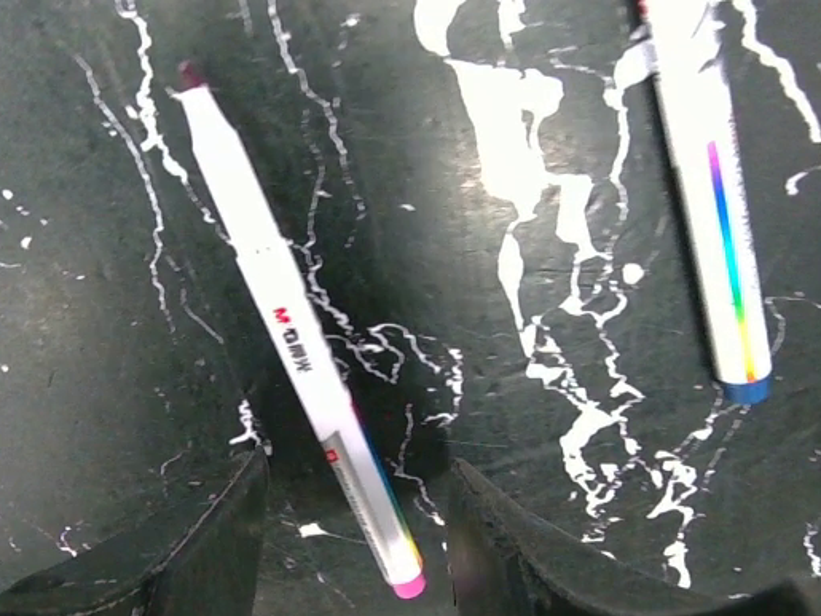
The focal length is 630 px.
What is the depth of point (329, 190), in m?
0.12
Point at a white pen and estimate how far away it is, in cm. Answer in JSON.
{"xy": [294, 327], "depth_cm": 12.3}
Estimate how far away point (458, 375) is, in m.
0.14
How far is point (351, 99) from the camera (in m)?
0.11
